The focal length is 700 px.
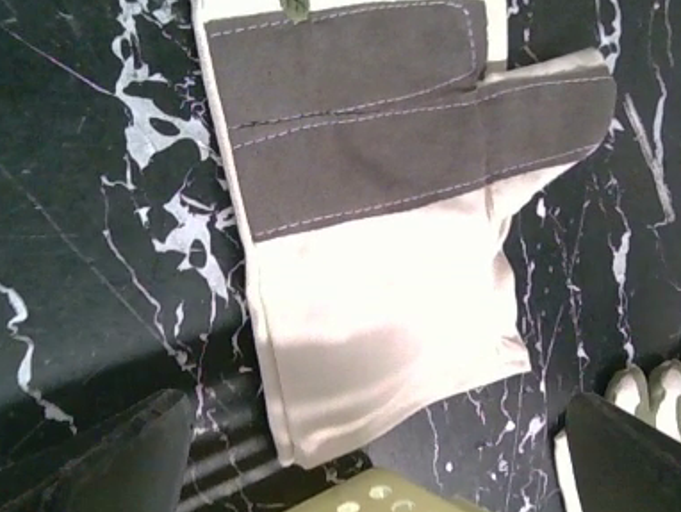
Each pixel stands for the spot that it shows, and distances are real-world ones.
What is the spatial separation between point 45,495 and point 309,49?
18.9cm

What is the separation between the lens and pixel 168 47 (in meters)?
0.23

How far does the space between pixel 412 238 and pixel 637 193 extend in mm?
160

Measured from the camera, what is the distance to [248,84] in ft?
0.78

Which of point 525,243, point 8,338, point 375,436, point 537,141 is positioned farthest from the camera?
point 525,243

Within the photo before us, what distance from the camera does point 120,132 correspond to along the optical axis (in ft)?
0.74

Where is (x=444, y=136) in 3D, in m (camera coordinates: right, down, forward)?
(0.041, -0.046, 0.277)

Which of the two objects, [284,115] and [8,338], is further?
[284,115]

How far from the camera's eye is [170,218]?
238 mm

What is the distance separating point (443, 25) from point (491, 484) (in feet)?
0.69

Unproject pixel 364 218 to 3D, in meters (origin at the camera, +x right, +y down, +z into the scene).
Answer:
(0.009, -0.013, 0.260)

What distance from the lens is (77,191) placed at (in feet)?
0.73

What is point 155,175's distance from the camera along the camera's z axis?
0.23 meters

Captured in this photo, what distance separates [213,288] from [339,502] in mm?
96

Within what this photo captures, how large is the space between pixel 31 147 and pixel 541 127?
0.20 m

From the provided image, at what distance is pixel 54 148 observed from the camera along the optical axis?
21.8 centimetres

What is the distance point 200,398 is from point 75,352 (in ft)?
0.15

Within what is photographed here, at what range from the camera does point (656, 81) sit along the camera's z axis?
35.9cm

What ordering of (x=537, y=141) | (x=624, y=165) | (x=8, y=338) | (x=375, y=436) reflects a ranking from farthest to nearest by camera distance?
1. (x=624, y=165)
2. (x=537, y=141)
3. (x=375, y=436)
4. (x=8, y=338)

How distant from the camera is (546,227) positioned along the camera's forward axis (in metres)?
0.33

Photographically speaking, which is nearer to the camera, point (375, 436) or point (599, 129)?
point (375, 436)

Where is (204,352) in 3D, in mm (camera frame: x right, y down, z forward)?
(-48, 34, 249)

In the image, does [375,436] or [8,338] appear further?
[375,436]
